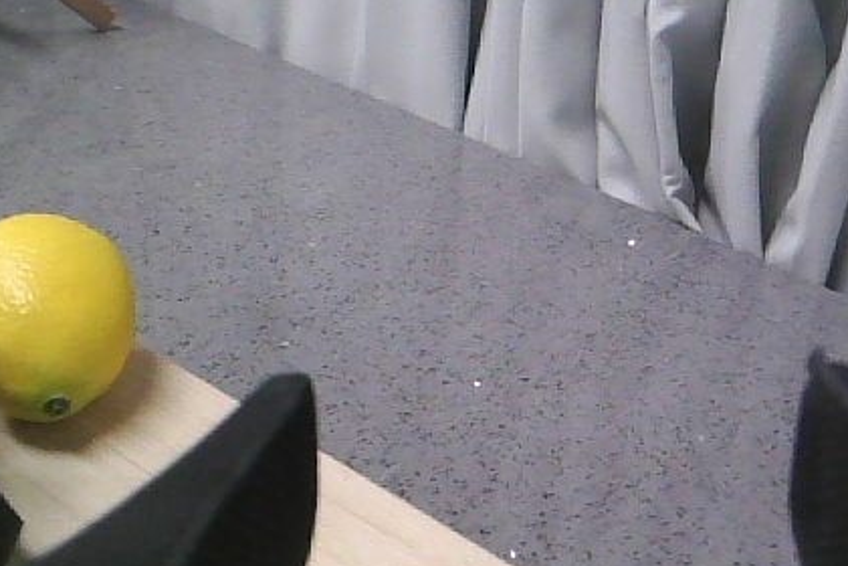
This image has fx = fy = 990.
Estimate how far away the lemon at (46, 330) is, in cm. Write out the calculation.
Actual span ~ 7.8 cm
Opposite edges: (23, 216), (64, 416)
Span in pixels = sqrt((64 - 23)**2 + (416 - 216)**2) = 204 px
Depth = focal length * actual span / span in pixels = 990 * 7.8 / 204 = 37.9 cm
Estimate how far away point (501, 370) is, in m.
0.479
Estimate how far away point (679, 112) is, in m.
0.623
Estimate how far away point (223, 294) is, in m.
0.501
